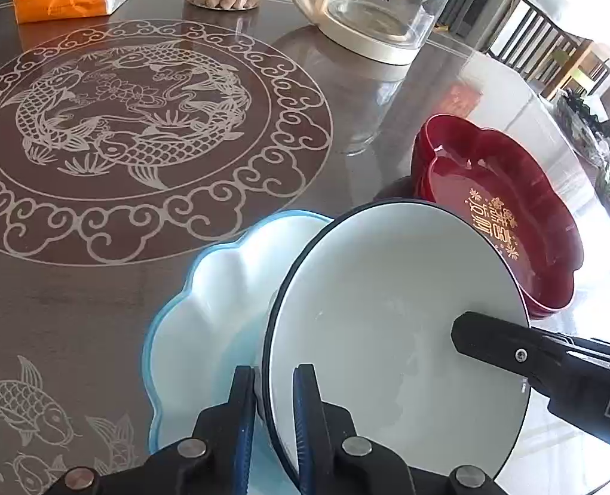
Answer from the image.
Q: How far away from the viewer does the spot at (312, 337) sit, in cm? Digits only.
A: 13.2
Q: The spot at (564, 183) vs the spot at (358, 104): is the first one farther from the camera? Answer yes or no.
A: yes
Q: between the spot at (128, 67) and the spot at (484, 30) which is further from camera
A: spot at (484, 30)
